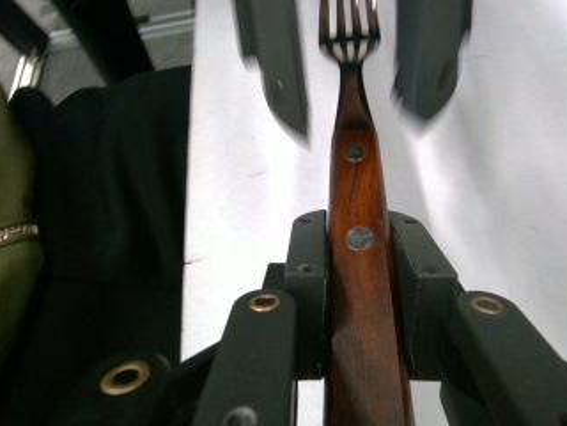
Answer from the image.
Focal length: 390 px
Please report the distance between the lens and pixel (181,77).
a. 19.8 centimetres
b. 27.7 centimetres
b

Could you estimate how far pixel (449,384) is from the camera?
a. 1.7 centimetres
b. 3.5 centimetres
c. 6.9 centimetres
c

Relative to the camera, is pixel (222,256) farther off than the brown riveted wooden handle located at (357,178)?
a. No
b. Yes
b

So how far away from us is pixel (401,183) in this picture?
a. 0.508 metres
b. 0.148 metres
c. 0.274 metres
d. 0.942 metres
b

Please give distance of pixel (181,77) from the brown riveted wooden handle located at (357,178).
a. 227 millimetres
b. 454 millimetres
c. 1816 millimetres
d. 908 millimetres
a

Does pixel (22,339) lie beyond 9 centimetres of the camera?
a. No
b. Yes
b

